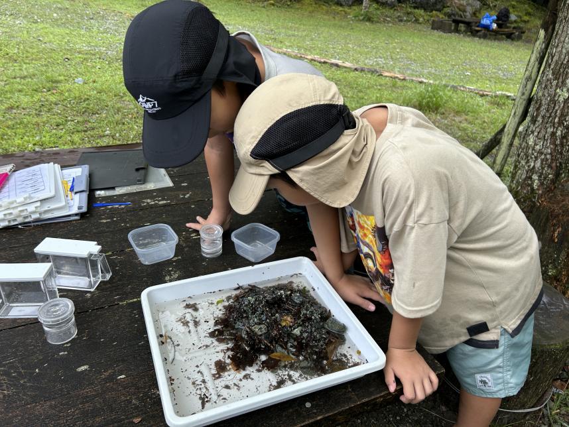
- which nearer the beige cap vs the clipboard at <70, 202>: beige cap
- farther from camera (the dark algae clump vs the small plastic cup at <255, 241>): small plastic cup
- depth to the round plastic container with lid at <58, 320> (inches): 37.1
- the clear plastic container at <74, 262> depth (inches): 42.2
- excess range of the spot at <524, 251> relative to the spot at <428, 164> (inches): 6.0
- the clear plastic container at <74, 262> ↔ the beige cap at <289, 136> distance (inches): 19.5
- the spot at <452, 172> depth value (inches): 36.0
